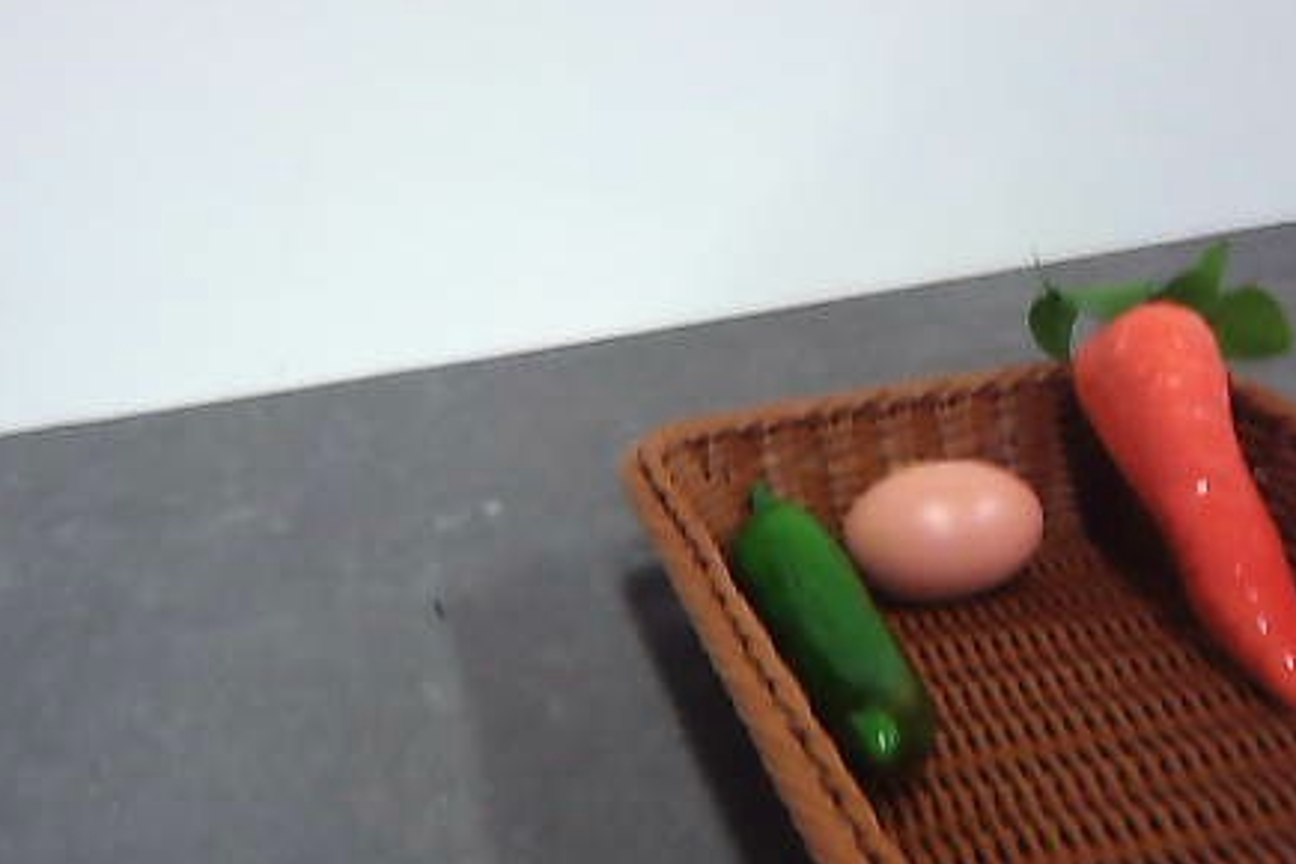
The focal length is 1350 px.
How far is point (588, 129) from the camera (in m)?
0.70
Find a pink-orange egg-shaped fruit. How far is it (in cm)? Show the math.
Position in the image: (942, 528)
Endpoints: (844, 538), (1040, 522)
Span in the image = √((1040 - 844)² + (538 - 522)²) = 197 px
True span ≈ 5.8 cm
Depth = focal length × true span / span in the image = 1350 × 5.8 / 197 = 39.7 cm
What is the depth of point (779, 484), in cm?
45.2
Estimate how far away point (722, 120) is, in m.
0.71
